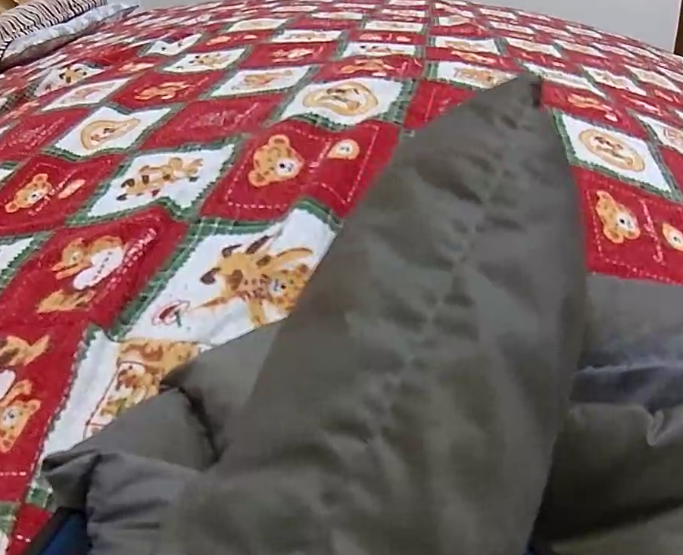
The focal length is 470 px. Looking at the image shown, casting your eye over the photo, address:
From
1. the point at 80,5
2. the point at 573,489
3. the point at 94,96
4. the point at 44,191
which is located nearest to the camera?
the point at 573,489

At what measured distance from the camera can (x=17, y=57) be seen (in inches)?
31.95

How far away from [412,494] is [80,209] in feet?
0.834

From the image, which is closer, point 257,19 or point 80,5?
point 257,19

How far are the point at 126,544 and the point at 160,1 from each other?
2398mm

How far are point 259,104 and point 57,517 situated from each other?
0.321 meters

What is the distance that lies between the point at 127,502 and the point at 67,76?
60.7cm

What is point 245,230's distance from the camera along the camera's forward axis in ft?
0.669

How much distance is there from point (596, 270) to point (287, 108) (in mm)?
219

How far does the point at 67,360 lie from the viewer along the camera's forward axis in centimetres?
15.0

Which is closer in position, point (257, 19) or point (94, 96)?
point (94, 96)

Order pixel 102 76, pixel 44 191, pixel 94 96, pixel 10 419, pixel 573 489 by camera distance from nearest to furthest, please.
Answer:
pixel 573 489 < pixel 10 419 < pixel 44 191 < pixel 94 96 < pixel 102 76

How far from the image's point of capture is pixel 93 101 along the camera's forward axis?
0.390 metres

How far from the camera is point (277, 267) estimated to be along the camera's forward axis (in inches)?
7.11

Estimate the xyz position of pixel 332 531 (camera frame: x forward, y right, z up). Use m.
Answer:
(0.065, -0.001, -0.039)

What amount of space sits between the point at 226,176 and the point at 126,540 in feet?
0.661

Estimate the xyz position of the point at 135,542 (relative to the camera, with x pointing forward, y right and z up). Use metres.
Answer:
(0.080, -0.044, -0.056)

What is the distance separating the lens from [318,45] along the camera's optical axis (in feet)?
1.590

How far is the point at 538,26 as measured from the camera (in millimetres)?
745

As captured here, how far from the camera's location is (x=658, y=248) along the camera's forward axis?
0.201m

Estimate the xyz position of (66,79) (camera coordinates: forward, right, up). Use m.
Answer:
(0.494, -0.341, 0.283)

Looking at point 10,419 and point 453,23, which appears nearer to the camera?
point 10,419

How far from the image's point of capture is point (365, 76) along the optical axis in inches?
13.78
